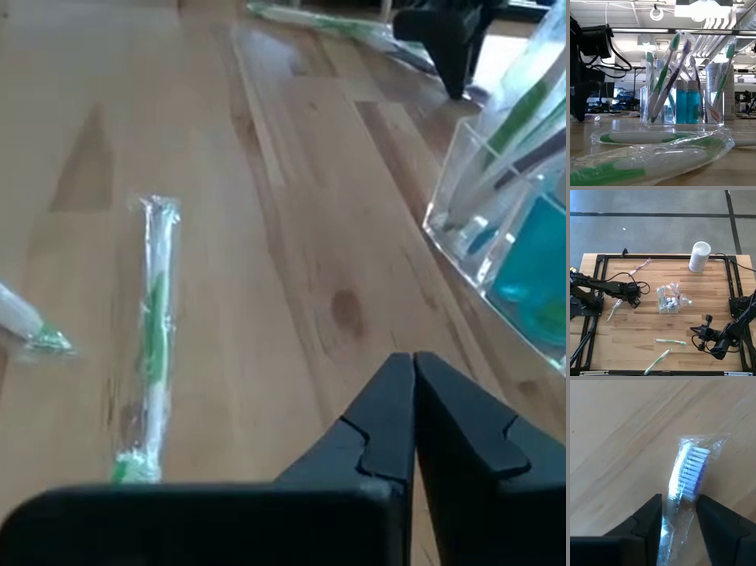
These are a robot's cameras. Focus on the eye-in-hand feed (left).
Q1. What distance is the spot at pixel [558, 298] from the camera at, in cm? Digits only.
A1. 23.8

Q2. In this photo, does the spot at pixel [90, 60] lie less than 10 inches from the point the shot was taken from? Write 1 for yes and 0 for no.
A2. 0

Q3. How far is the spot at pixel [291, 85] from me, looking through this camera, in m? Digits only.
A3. 0.427

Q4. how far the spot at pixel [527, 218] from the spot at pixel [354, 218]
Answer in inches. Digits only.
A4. 4.4

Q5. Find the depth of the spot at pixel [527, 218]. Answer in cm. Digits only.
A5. 24.1

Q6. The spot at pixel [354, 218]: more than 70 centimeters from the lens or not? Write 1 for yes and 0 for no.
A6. 0

